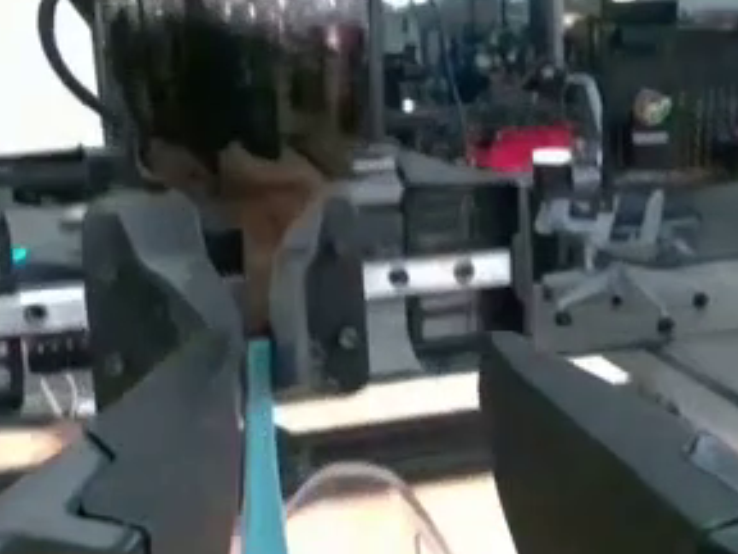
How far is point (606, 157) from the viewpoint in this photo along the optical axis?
2.24 m

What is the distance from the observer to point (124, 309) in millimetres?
209

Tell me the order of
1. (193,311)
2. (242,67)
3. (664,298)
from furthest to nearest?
1. (664,298)
2. (193,311)
3. (242,67)

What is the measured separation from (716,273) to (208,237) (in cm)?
362.9

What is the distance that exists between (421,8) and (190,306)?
3526 millimetres

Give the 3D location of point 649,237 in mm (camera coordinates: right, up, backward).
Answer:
(1117, 165, -3412)

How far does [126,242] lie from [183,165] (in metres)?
0.08

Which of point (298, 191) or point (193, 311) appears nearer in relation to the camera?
point (298, 191)

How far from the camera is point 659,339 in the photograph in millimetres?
3259

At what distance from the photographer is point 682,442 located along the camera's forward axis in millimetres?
77

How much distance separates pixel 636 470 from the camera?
2.82 inches

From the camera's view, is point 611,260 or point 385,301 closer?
point 385,301

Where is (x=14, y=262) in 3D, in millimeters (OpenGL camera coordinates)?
(-100, 4, -226)

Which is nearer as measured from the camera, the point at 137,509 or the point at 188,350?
the point at 137,509

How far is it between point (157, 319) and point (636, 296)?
340.0cm

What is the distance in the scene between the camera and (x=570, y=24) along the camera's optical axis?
3.60m

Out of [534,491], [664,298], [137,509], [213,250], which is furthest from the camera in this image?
[664,298]

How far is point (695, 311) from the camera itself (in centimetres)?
341.0

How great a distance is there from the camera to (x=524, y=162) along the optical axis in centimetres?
248.2

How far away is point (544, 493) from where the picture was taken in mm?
89

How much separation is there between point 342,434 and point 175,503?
595 millimetres

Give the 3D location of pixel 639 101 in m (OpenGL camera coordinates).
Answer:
(0.700, 0.460, -2.187)

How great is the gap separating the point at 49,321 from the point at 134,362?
0.03 m
